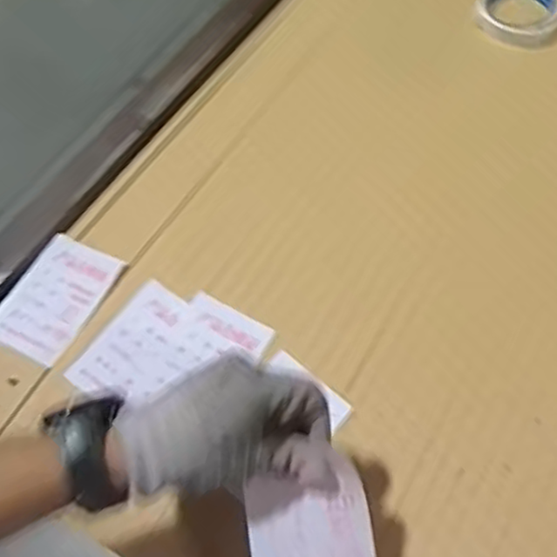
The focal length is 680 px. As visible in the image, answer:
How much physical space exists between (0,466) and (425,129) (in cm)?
46.5

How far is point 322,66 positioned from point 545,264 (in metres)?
0.307

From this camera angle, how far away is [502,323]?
55.3cm

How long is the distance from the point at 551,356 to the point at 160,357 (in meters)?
0.315

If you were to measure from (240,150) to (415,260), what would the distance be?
0.205 meters

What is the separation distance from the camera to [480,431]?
0.510m

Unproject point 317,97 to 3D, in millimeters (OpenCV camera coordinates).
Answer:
(40, -185, 684)

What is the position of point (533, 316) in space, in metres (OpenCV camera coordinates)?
(0.211, 0.032, 0.552)

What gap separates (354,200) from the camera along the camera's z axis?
0.619 metres

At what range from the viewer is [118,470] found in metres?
0.373

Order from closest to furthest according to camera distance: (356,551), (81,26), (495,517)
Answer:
(356,551)
(495,517)
(81,26)

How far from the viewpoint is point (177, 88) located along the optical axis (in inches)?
27.22

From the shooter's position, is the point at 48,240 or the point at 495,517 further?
the point at 48,240

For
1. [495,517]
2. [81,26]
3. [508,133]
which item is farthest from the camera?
[81,26]

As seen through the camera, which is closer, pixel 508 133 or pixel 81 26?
pixel 508 133

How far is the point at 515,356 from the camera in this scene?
535 mm

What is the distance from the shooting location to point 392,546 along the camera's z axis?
1.584 ft

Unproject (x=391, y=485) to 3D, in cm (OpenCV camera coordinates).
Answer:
(8.3, 15.0, 49.8)

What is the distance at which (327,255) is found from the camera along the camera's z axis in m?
0.596

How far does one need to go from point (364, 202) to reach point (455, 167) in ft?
0.305

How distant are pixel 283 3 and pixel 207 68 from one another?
0.128m

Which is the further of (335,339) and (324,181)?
(324,181)

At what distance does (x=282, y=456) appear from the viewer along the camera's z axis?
1.355ft
